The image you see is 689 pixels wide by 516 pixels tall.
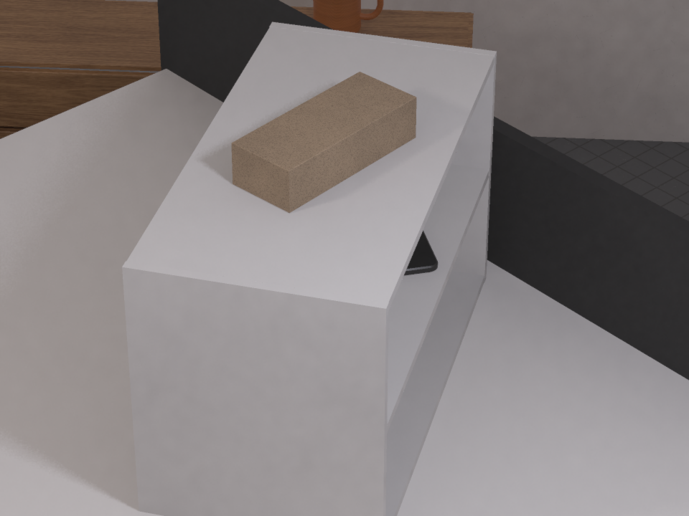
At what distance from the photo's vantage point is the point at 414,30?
3469 mm

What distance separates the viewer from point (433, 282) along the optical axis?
227.2 cm

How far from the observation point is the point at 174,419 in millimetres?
2131

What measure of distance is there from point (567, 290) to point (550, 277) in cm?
2.7

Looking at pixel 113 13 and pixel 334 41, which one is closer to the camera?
pixel 334 41

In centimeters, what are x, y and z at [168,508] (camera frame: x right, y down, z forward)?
(-17.6, 25.0, 220.0)

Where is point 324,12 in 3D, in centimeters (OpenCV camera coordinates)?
(-3.2, -38.3, 343.1)

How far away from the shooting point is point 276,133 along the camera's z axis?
7.032ft

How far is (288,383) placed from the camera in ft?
6.784

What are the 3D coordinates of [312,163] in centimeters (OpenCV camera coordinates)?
(-3.1, -9.0, 211.2)

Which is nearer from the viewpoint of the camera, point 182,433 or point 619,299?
point 182,433

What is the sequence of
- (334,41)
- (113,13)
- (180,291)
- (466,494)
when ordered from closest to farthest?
(180,291) < (466,494) < (334,41) < (113,13)

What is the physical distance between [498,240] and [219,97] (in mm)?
508

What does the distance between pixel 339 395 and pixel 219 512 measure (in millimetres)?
212

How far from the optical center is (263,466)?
213.4 centimetres

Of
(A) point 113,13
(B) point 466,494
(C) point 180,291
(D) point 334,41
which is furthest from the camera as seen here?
(A) point 113,13

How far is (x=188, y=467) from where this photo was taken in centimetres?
216.1

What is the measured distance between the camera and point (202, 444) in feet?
7.019

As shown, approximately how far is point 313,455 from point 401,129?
343 mm

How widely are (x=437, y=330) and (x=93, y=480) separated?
43.4cm

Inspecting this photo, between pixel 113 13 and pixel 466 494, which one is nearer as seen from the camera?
pixel 466 494

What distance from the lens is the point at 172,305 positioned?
2051mm

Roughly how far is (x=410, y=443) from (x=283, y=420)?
0.758 feet
